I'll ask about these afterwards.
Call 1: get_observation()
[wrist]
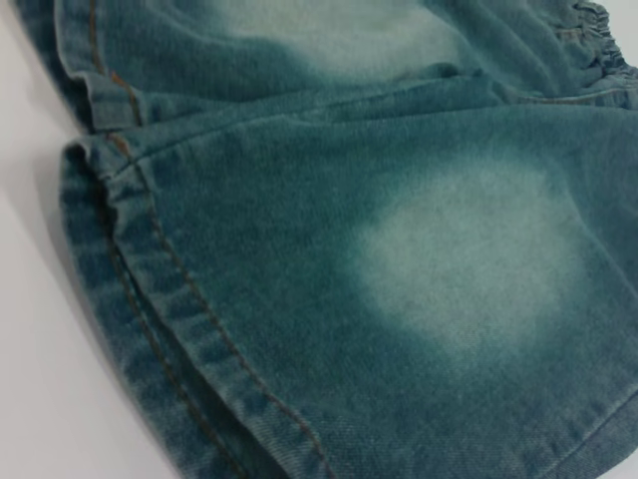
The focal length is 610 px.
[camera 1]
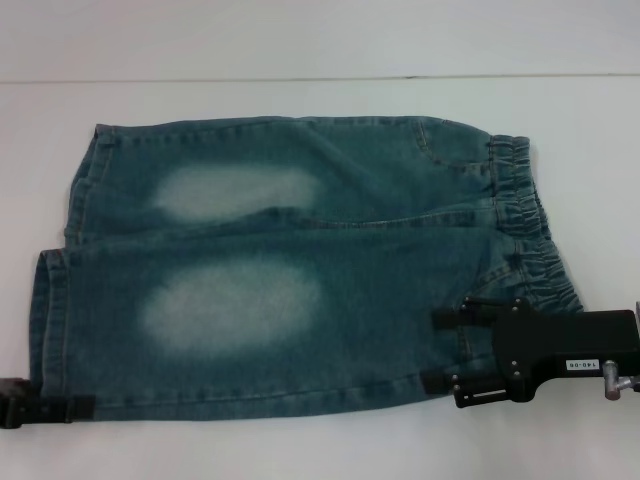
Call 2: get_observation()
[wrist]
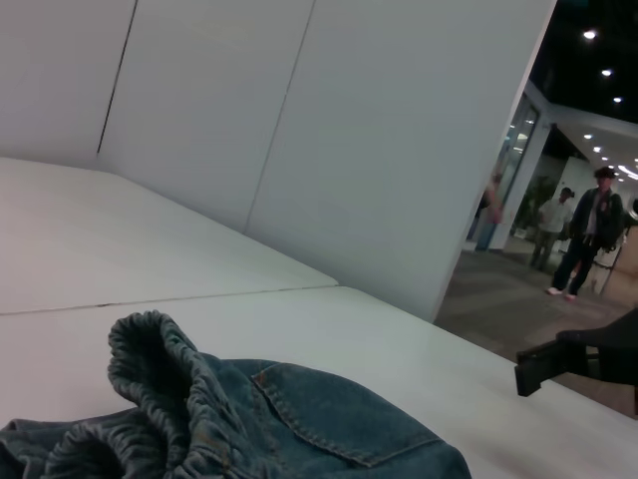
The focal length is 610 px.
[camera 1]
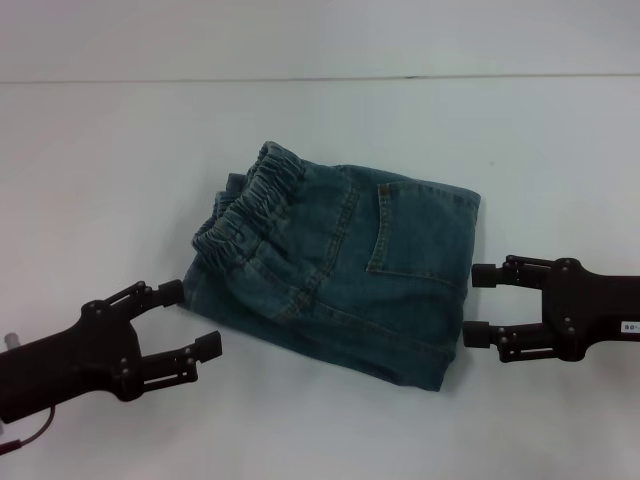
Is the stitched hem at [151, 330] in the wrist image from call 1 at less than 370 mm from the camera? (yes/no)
Yes
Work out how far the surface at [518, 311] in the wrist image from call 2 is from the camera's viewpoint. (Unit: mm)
3910
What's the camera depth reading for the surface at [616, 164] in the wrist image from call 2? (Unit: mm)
5130
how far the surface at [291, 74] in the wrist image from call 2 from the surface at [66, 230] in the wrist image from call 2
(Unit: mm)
488
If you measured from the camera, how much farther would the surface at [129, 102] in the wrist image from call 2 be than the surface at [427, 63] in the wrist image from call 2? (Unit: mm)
289
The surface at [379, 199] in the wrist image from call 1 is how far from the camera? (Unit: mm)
264
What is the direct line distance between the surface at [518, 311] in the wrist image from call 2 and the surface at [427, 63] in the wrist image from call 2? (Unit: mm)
3270
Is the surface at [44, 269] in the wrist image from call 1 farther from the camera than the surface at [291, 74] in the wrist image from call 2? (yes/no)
No
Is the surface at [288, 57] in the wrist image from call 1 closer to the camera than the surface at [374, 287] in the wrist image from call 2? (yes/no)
Yes
